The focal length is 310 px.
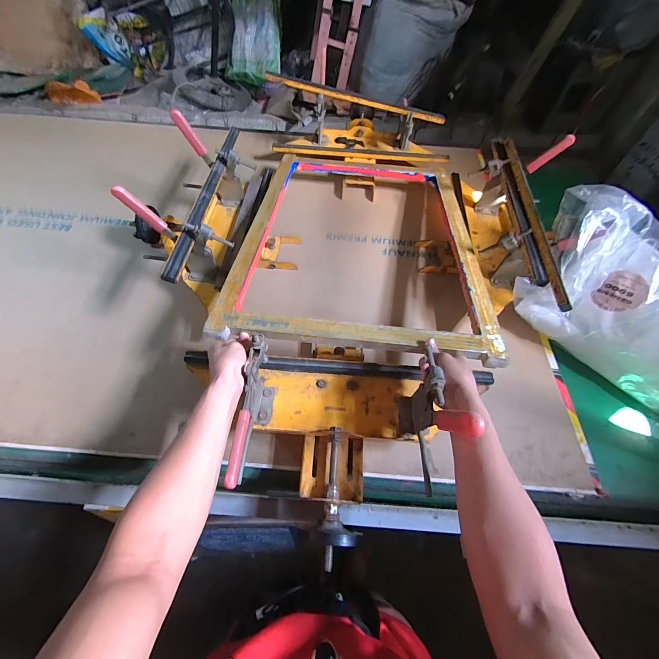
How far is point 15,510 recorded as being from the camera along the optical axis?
4.336 ft

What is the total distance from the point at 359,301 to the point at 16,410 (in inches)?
29.66

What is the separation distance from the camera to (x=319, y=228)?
3.029 ft

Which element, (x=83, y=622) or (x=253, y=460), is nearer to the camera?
(x=83, y=622)

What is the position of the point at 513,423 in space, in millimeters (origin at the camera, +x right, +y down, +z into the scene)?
(379, 194, 632)

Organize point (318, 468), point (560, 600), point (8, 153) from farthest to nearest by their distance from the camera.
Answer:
1. point (8, 153)
2. point (318, 468)
3. point (560, 600)

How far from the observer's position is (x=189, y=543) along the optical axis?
1.165 feet

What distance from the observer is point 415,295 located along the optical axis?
2.648 feet

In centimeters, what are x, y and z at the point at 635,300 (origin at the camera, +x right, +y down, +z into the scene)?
(60.0, -5.6, 60.0)

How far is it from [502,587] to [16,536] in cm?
191.4

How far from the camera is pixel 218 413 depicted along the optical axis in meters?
0.440

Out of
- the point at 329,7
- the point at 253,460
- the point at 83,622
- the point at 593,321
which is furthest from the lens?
the point at 329,7

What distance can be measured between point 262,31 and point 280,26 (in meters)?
0.106

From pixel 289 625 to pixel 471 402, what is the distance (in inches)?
14.19

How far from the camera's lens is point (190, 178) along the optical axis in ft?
3.593

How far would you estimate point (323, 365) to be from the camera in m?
0.600

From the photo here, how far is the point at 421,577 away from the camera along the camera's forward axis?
1.214 m

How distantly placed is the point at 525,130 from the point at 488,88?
1.149 ft

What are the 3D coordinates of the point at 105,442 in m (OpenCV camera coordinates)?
(-0.433, 0.218, 0.594)

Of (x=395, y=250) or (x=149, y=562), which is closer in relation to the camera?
(x=149, y=562)

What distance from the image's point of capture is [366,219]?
0.968 meters

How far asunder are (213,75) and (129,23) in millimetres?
708

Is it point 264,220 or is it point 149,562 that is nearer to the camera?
point 149,562
